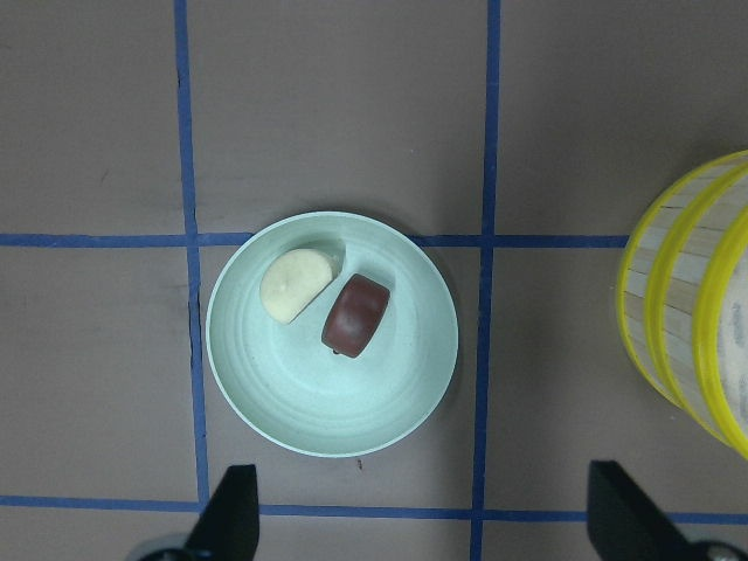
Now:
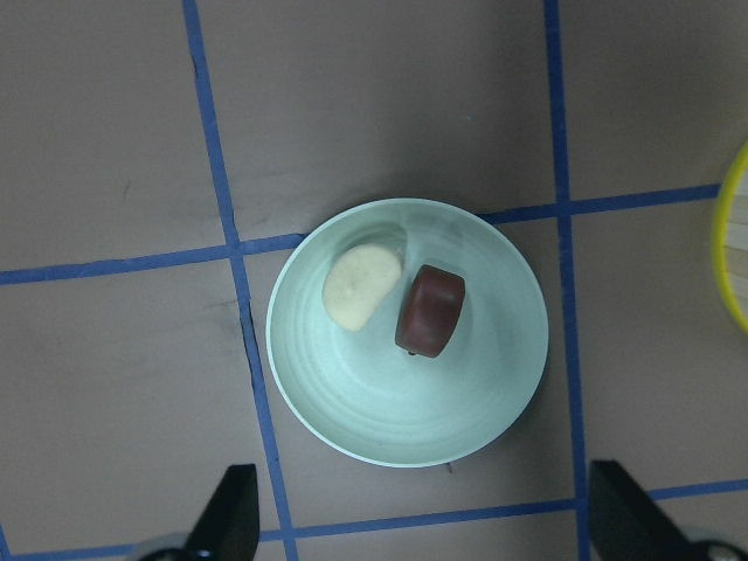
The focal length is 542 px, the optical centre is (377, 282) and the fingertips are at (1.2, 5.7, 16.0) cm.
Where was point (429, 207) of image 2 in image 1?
[365, 223]
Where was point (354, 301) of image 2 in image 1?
[286, 296]
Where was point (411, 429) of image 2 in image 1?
[328, 423]
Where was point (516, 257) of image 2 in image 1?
[436, 277]
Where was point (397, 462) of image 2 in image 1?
[311, 450]
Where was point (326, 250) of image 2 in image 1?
[272, 250]
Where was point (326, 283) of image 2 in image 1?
[264, 277]
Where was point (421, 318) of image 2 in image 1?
[345, 320]
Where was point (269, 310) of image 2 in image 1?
[212, 296]
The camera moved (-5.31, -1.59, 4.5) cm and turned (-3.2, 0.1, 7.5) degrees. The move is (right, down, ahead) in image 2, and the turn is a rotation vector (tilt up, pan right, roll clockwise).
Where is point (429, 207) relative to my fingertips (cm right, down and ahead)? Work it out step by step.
Match in image 1: (365, 223)
Lens distortion: small
With the camera's turn undone = (365, 223) rotated by (3.2, -0.1, -7.5) degrees = (354, 194)
Shift in x = 354 - 429 = -75 px
Pixels from centre = 354 - 377 = -23 px
Depth = (focal length * move right - pixels from centre * move ahead) / shift = (542 * (-5.31) - (-23) * 4.5) / (-75) = (-2878.02 - (-103.5)) / (-75) = -2774.52 / (-75) = 37.0 cm
Right of the camera = (x - centre x) * depth / focal length = (429 - 377) * 37.0 / 542 = 3.5 cm
Down from the camera = (y - centre y) * depth / focal length = (207 - 282) * 37.0 / 542 = -5.1 cm
From the fingertips = (right, down, depth) - fingertips = (3.5, -5.1, 37.0) - (1.2, 5.7, 16.0) = (2.3, -10.8, 21.0) cm
Would the fingertips close on that exact spot? no
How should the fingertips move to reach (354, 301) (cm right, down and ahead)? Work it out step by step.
Match in image 1: (286, 296)
Lens distortion: small
With the camera's turn undone = (286, 296) rotated by (3.2, -0.1, -7.5) degrees = (286, 278)
Shift in x = 286 - 354 = -68 px
Pixels from centre = 286 - 377 = -91 px
Depth = (focal length * move right - pixels from centre * move ahead) / shift = (542 * (-5.31) - (-91) * 4.5) / (-68) = (-2878.02 - (-409.5)) / (-68) = -2468.52 / (-68) = 36.3 cm
Right of the camera = (x - centre x) * depth / focal length = (354 - 377) * 36.3 / 542 = -1.5 cm
Down from the camera = (y - centre y) * depth / focal length = (301 - 282) * 36.3 / 542 = 1.3 cm
From the fingertips = (right, down, depth) - fingertips = (-1.5, 1.3, 36.3) - (1.2, 5.7, 16.0) = (-2.7, -4.4, 20.3) cm
Would the fingertips close on that exact spot? no
